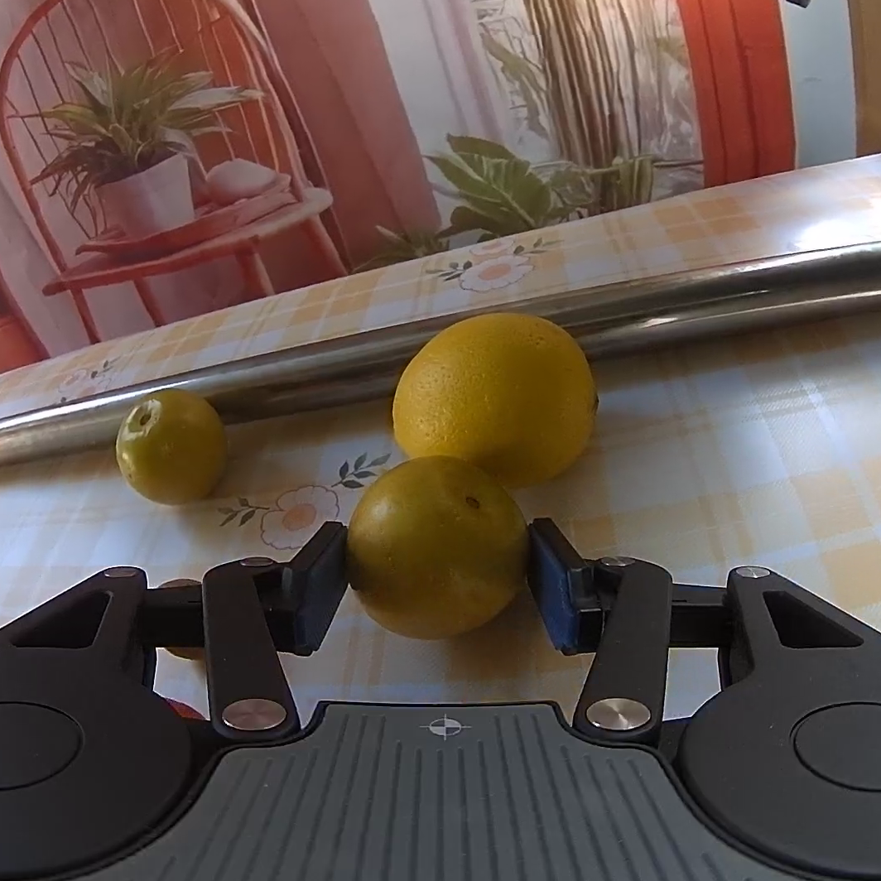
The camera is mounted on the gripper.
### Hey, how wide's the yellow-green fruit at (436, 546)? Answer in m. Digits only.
0.038

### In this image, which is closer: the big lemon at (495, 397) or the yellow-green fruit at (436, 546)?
yellow-green fruit

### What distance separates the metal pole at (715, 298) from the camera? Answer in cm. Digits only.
20.8

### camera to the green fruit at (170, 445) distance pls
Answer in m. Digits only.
0.218

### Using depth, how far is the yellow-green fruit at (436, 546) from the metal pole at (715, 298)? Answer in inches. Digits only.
5.9

